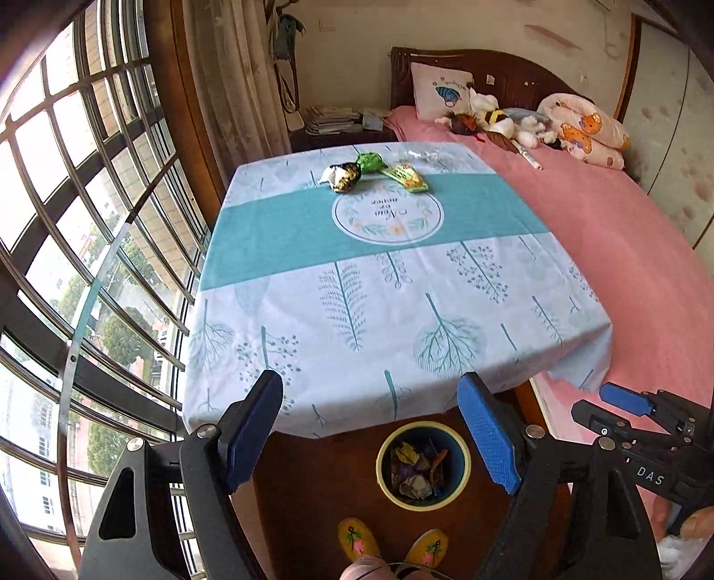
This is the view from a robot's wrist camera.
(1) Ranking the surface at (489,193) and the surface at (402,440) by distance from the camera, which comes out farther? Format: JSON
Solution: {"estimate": "surface at (402,440)"}
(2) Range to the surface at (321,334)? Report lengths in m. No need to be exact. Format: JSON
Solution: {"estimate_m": 0.33}
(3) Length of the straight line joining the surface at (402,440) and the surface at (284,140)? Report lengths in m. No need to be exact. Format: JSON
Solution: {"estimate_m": 1.29}
